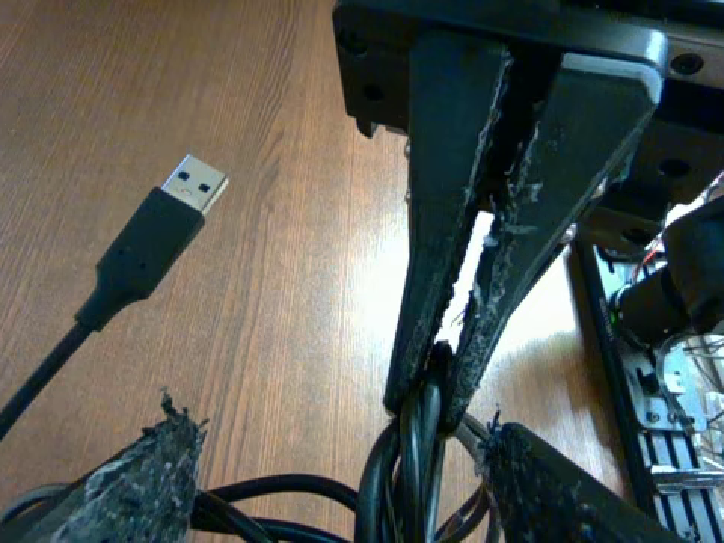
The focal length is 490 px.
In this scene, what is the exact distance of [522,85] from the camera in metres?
0.107

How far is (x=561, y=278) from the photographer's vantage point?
0.498 metres

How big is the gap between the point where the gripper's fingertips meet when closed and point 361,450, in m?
0.294

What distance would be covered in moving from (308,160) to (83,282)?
234 millimetres

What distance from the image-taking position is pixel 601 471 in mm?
406

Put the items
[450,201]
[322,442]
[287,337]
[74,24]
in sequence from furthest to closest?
[74,24], [287,337], [322,442], [450,201]

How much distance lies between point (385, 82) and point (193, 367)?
303 millimetres

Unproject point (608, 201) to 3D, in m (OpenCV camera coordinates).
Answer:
(0.068, -0.019, 0.136)

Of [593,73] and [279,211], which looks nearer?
[593,73]

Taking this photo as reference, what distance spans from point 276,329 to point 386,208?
16.9cm

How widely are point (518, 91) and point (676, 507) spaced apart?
1.372 feet

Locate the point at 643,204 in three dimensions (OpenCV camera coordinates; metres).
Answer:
(0.077, -0.018, 0.134)

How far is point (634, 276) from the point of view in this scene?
47.3 centimetres

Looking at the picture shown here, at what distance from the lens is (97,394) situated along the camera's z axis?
1.135ft

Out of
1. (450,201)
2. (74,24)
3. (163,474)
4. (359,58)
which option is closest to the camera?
(163,474)

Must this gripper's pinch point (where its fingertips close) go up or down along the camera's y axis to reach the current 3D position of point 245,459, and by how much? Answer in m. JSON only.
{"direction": "down", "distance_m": 0.101}

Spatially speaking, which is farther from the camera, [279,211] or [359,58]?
[279,211]

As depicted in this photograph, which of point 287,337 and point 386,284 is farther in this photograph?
point 386,284

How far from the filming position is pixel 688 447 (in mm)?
415

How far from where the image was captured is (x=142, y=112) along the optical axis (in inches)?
18.78

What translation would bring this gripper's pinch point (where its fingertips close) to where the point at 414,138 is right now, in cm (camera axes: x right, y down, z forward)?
(1.3, -6.1, 0.5)

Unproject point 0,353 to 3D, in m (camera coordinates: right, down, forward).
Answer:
(-0.259, 0.059, 0.344)

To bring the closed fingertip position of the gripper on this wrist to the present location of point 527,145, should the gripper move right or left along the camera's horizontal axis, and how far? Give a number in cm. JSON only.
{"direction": "right", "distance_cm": 3.4}

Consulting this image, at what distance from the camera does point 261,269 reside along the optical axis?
42.4cm

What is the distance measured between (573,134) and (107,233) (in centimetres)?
40.4

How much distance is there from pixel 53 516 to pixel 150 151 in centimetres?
45.4

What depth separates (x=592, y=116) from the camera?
0.303ft
